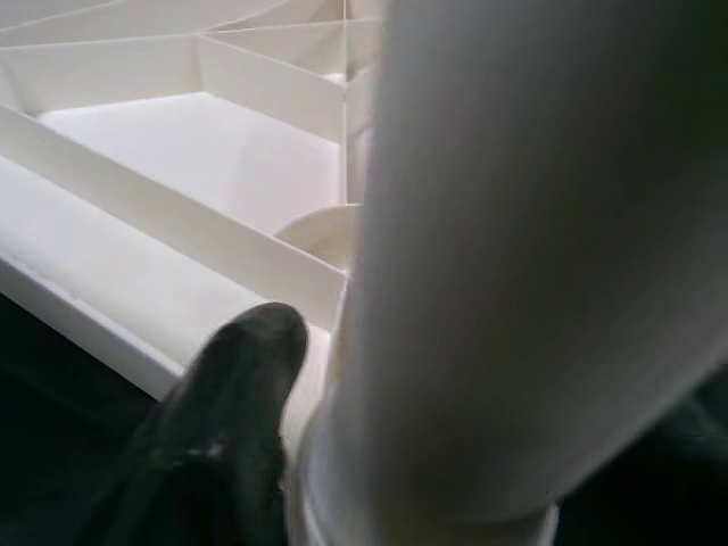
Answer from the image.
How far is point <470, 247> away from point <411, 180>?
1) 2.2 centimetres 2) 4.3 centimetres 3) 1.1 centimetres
1)
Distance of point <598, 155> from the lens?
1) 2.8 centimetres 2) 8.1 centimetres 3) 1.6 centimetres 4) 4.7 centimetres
2)
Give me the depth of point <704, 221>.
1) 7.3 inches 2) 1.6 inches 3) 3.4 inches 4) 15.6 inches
3)
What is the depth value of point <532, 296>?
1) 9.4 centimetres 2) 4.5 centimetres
1)
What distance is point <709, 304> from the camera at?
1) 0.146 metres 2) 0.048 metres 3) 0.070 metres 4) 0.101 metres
4)
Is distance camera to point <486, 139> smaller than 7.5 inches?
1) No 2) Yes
2)
